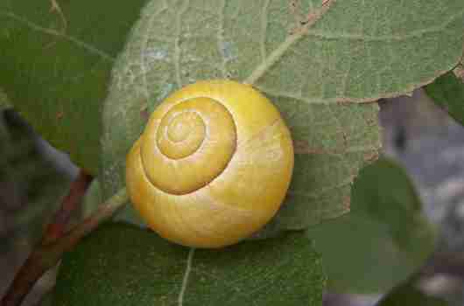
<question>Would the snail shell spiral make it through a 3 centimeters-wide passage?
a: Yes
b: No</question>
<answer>a</answer>
